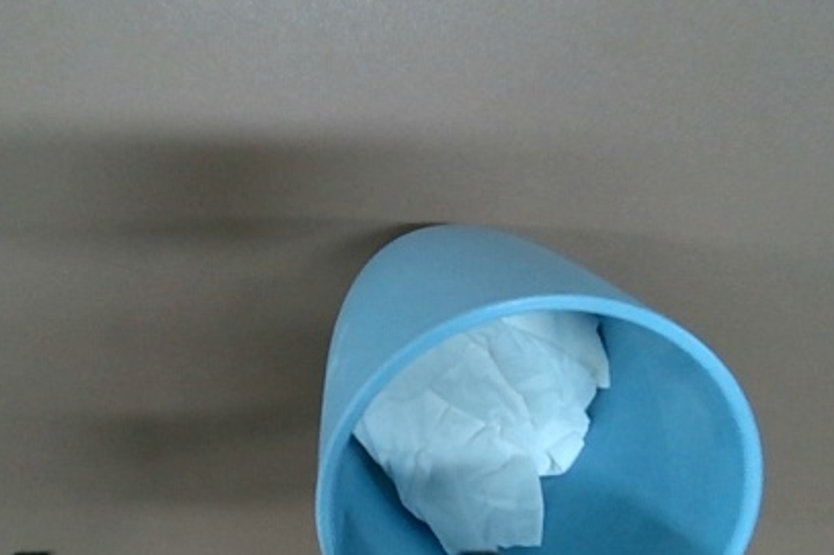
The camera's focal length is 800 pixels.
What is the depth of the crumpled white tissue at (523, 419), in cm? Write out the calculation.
Actual size ≈ 6.1 cm
Edges: (404, 503), (607, 360)
Size in pixels = √((607 − 404)² + (503 − 360)²) = 248 px
Distance from the camera = focal length × actual size / size in pixels = 800 × 6.1 / 248 = 19.7 cm
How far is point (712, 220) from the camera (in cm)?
23.4
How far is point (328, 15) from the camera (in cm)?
21.5
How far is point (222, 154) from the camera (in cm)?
22.5
